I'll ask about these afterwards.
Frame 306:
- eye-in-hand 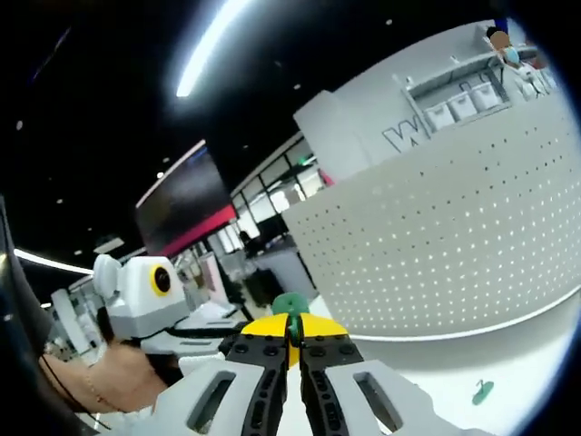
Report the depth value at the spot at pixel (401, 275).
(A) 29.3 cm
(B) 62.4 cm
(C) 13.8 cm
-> A
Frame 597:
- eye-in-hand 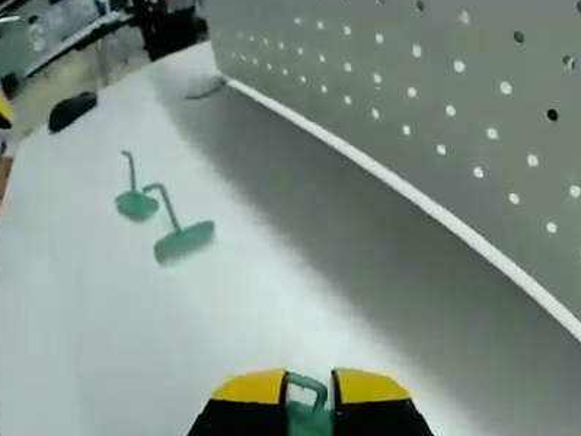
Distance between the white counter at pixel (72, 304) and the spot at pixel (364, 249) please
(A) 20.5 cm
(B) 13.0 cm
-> A
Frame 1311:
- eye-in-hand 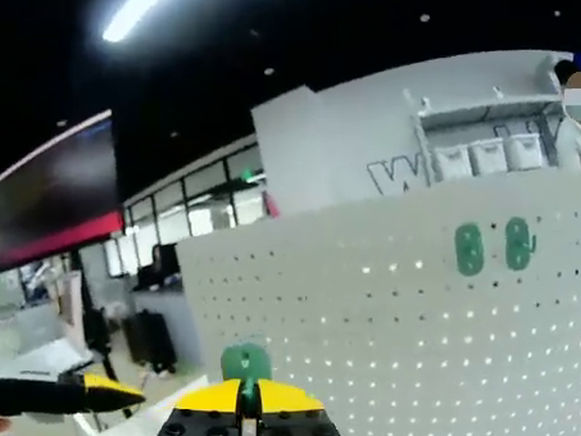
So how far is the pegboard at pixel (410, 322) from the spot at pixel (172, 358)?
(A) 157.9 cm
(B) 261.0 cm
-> B
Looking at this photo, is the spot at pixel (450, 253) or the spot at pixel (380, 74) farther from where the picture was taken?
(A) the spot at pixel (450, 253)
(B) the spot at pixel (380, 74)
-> B
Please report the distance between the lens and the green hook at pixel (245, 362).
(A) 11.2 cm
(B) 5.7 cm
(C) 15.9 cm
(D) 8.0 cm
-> A
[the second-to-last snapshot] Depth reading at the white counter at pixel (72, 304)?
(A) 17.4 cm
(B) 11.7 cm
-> A
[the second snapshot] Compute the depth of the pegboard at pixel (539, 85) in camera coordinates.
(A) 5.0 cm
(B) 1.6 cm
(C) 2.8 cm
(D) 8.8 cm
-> D
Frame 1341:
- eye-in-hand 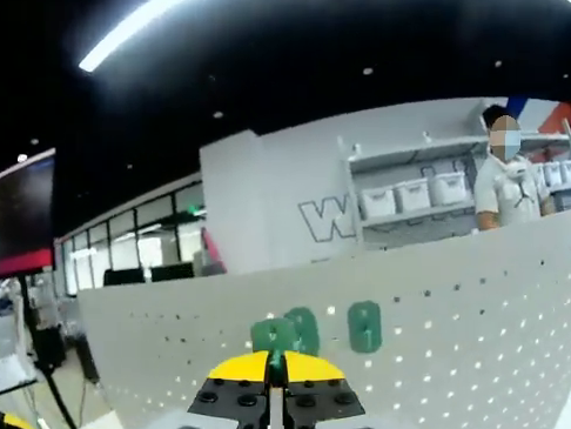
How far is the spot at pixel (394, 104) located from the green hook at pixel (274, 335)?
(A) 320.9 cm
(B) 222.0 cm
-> A
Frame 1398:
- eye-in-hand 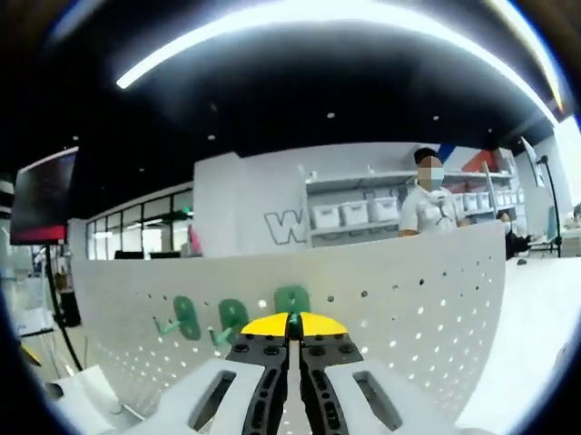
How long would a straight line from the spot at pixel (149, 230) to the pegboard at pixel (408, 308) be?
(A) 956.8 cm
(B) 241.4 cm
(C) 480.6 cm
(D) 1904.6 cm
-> C
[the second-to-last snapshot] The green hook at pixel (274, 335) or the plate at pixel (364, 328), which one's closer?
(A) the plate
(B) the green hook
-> B
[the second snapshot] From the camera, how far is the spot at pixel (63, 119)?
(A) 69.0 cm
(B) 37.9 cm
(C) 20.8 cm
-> B
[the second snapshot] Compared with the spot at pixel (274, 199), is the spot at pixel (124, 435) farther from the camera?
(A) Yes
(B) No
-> B
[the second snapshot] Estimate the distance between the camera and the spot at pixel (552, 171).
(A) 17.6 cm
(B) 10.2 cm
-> B
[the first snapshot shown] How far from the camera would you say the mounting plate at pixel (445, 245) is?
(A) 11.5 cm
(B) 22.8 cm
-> B
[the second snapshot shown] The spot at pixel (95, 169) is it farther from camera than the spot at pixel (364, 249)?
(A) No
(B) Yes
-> B
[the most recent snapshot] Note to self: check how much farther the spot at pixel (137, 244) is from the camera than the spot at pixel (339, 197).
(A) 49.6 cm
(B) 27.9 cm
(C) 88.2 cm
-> C
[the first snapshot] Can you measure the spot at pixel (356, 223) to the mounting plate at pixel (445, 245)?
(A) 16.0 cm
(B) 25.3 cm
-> A
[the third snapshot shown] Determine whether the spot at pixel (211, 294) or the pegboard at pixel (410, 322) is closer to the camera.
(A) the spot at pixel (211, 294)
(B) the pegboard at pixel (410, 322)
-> B
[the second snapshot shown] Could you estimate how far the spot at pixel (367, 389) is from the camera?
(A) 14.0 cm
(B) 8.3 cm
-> B
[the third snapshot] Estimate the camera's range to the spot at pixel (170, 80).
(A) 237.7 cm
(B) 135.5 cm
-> A
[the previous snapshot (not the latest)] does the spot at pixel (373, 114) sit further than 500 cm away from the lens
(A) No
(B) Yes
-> A
